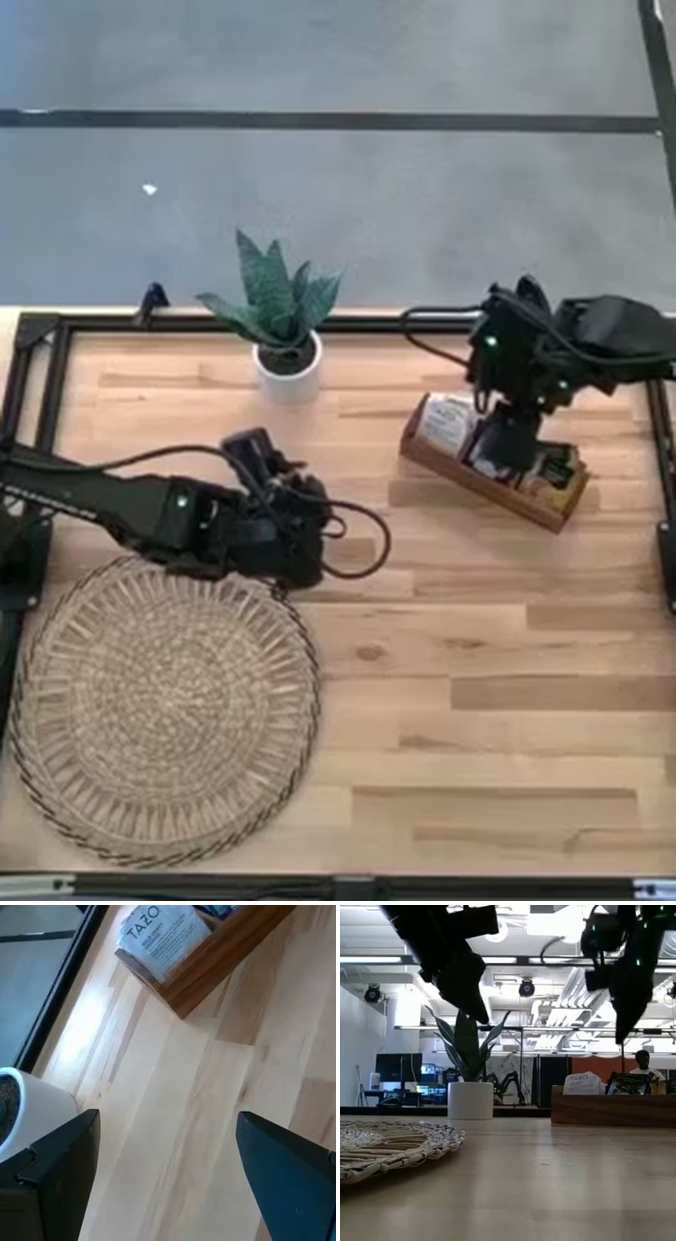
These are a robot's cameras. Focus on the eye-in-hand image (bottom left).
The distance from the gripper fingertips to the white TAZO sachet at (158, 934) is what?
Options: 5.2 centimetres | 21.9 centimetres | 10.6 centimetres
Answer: 21.9 centimetres
